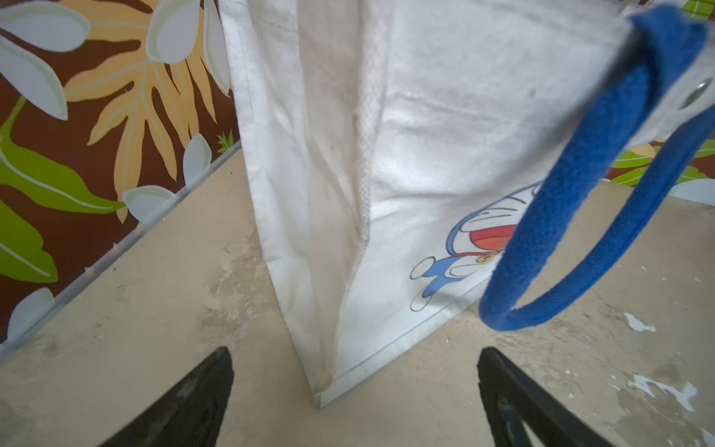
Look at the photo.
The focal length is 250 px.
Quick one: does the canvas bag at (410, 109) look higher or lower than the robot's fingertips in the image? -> In the image, the canvas bag at (410, 109) appears higher than the robot's fingertips.
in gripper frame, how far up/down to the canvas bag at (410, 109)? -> Move the gripper 8.3 cm up.
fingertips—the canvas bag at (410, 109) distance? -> Close to 8.5 cm.
